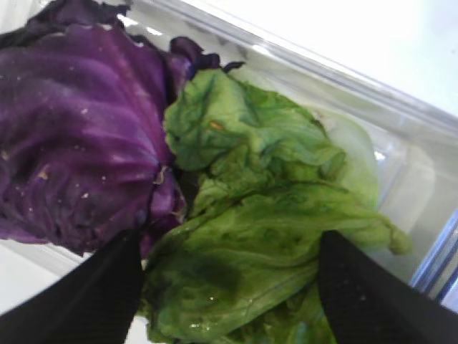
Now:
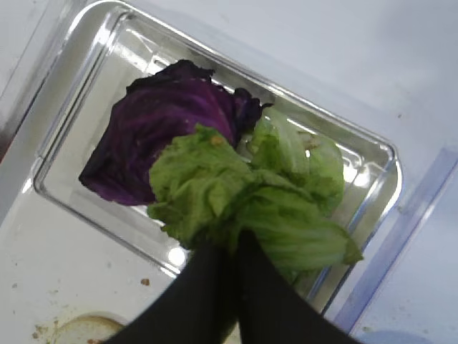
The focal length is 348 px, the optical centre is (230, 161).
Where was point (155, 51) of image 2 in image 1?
out of view
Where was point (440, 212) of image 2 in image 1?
out of view
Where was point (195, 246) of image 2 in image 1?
on the gripper
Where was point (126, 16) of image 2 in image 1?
out of view
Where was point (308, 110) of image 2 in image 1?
[310, 67]
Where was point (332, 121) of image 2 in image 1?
[352, 84]
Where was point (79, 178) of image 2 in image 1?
out of view
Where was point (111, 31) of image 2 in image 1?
out of view
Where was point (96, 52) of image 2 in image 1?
out of view
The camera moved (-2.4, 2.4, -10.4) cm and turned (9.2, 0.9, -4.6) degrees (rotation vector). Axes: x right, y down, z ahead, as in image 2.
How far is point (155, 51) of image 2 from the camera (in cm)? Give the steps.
Same point in image 1: out of view, so can't triangulate
Depth ≈ 27.2 cm
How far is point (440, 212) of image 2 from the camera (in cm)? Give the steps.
Same point in image 1: out of view, so can't triangulate
Depth ≈ 24.3 cm
